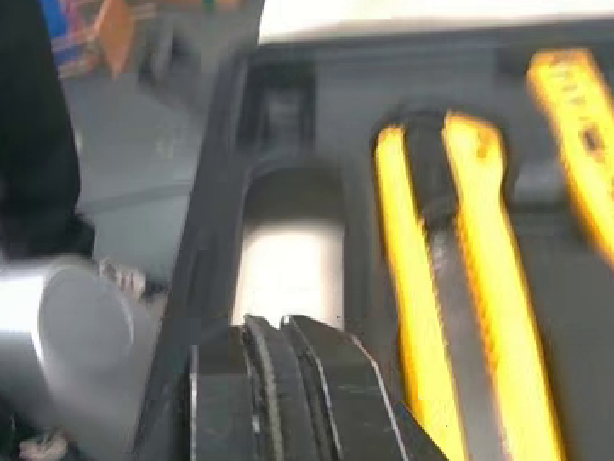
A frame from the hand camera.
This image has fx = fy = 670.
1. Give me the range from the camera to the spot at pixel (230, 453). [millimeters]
Looks like 63 mm.
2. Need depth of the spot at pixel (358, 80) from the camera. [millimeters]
Somewhere near 229 mm.
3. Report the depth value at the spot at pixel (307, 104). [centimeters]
22.4 cm.
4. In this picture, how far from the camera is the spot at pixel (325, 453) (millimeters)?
The spot at pixel (325, 453) sits about 65 mm away.
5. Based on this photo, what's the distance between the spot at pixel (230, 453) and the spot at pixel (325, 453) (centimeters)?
The distance is about 0.9 cm.
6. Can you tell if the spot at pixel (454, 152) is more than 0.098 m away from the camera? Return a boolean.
true
